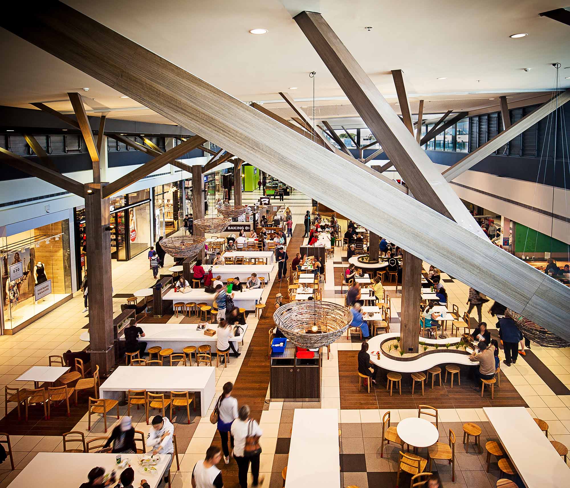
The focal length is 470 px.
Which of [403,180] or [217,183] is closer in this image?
[403,180]

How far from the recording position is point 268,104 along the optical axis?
9.90 meters

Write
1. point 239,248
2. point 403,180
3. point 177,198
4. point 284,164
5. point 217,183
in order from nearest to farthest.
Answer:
point 284,164 → point 403,180 → point 239,248 → point 177,198 → point 217,183

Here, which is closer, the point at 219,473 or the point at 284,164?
the point at 284,164

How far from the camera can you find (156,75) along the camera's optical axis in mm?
1740

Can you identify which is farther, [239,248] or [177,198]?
[177,198]

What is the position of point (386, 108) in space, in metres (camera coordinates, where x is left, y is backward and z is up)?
(-0.54, -2.51, 0.72)

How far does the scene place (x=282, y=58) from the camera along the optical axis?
463cm

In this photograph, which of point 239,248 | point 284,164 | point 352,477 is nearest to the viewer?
point 284,164

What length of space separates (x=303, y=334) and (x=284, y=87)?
3.72 metres

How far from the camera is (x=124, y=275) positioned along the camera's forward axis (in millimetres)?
16938

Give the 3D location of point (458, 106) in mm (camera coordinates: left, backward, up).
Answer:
(-4421, -12016, 3505)

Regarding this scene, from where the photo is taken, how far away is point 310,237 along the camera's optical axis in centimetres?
1897

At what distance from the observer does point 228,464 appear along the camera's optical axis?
22.5 feet

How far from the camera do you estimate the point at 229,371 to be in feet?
31.3

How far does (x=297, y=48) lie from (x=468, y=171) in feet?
49.9

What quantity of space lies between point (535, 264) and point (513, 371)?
326 cm

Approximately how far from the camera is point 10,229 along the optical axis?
36.0ft

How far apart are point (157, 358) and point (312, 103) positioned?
6317 mm

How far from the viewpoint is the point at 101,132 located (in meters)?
9.07

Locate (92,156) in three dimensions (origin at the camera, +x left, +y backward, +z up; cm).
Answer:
(346, -851, 158)

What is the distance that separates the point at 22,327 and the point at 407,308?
9.43m

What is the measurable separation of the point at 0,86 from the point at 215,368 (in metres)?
6.09
